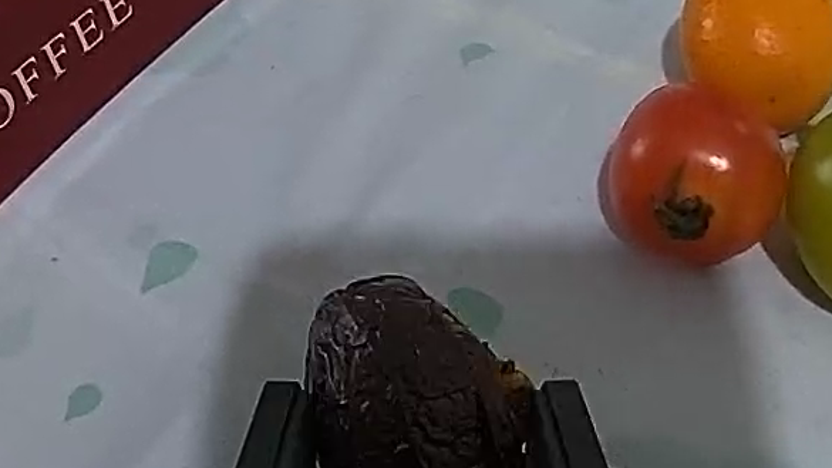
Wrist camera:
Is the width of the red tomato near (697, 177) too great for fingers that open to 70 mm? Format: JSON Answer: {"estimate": false}
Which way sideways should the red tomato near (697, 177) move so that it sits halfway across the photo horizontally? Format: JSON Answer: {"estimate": "left"}
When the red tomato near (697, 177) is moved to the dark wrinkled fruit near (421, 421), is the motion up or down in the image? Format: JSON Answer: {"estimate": "down"}
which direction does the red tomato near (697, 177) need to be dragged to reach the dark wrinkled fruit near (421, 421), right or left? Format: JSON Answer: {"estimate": "left"}
